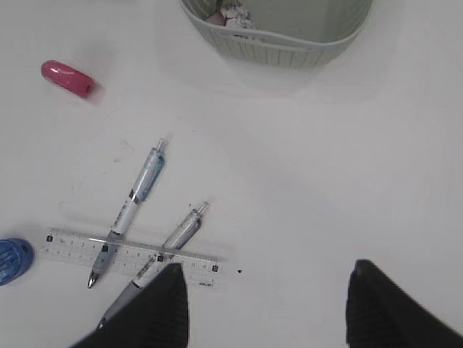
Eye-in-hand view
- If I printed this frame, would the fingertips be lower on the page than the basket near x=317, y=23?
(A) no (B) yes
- (B) yes
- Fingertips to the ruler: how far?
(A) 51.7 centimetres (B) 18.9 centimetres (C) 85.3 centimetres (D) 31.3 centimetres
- (D) 31.3 centimetres
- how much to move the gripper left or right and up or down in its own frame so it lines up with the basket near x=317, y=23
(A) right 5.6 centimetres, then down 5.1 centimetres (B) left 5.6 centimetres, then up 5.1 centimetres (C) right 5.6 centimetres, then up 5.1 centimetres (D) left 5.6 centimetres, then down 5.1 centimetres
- (C) right 5.6 centimetres, then up 5.1 centimetres
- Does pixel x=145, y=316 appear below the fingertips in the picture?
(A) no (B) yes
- (B) yes
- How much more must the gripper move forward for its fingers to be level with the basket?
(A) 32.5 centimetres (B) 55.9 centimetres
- (A) 32.5 centimetres
